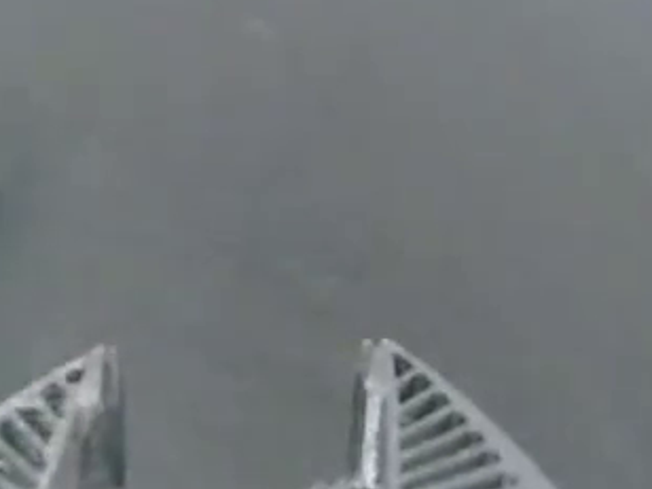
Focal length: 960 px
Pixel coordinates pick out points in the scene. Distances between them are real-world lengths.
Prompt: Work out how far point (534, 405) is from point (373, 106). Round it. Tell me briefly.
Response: Point (534, 405) and point (373, 106) sit about 4 in from each other.

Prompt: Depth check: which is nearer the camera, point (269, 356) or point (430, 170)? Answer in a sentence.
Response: Between point (430, 170) and point (269, 356), the nearer to the camera turns out to be point (269, 356).

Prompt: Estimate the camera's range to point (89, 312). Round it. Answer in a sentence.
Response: From the look of it, point (89, 312) is 10 in from the camera.

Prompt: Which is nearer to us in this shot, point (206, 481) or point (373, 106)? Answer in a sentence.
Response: Between point (206, 481) and point (373, 106), the lens is nearest to point (206, 481).

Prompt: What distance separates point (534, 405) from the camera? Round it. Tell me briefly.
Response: Point (534, 405) appears at a camera distance of 10 in.

